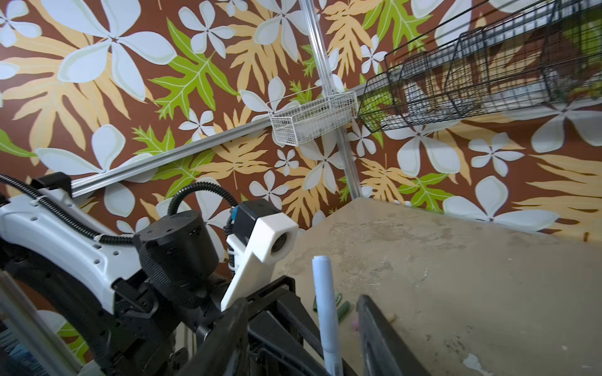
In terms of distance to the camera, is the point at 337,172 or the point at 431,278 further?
the point at 337,172

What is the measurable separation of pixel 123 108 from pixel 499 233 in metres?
0.960

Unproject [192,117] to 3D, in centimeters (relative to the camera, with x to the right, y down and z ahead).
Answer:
(-32.1, -19.5, 62.8)

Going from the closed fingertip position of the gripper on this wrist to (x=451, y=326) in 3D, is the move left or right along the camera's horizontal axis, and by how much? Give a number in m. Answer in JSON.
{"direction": "right", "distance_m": 0.248}

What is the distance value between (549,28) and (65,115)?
95.2 cm

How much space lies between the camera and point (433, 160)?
614 millimetres

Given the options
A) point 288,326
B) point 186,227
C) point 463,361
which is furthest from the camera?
point 463,361

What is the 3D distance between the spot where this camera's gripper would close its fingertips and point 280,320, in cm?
10.5

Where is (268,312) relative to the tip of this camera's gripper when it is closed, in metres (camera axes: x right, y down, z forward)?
(-0.024, 0.044, 0.076)

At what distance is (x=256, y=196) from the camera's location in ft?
2.458

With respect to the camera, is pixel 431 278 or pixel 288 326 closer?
pixel 288 326

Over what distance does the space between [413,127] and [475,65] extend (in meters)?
0.202

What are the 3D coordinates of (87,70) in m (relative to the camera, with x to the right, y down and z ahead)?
(-0.516, -0.264, 0.511)

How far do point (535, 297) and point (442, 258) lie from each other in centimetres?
14.7

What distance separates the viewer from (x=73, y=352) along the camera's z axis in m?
0.552

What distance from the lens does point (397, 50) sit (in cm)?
57.0

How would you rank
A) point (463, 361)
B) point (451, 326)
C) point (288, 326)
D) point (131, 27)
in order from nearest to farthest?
point (288, 326) < point (463, 361) < point (451, 326) < point (131, 27)

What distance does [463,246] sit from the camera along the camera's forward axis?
0.482 meters

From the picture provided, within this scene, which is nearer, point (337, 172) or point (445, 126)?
point (445, 126)

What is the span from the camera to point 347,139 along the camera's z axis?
0.884 m

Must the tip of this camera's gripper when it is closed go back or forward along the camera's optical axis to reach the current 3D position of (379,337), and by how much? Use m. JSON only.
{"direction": "back", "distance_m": 0.026}

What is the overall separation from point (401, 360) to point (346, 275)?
0.501m

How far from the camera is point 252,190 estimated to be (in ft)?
2.435

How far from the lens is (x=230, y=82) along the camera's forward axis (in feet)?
2.198

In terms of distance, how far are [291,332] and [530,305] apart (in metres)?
0.410

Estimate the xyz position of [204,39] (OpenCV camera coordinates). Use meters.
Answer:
(-0.284, -0.408, 0.624)

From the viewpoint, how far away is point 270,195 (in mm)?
777
